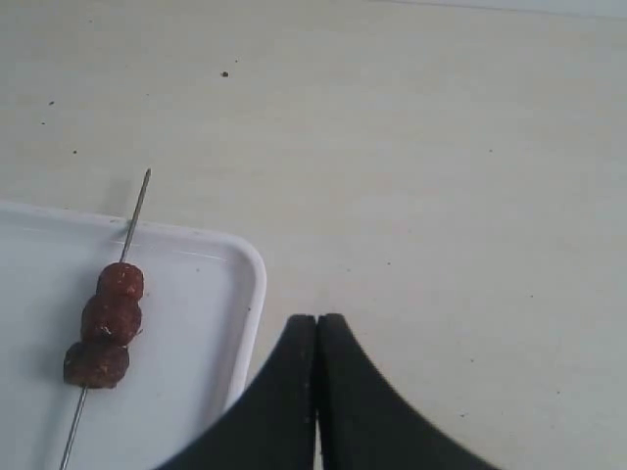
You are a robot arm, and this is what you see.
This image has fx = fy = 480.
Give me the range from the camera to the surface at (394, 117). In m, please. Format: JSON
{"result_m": 0.332}
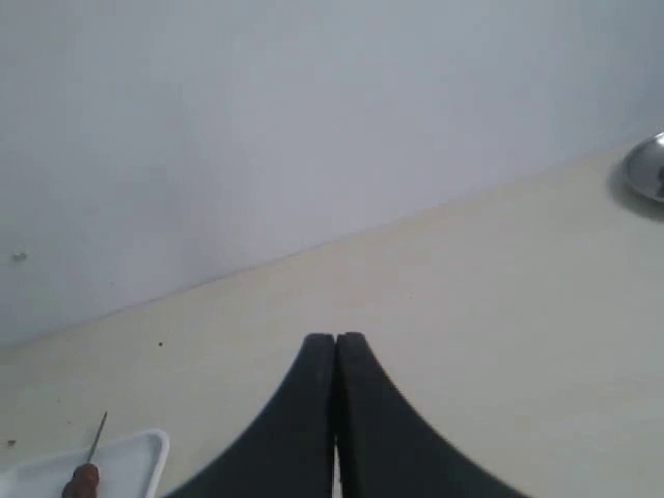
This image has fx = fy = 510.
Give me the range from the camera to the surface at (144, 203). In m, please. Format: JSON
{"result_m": 0.623}
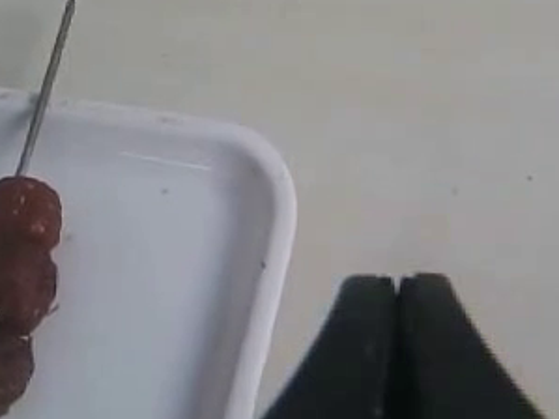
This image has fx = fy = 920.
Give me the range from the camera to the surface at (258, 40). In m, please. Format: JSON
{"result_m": 0.295}
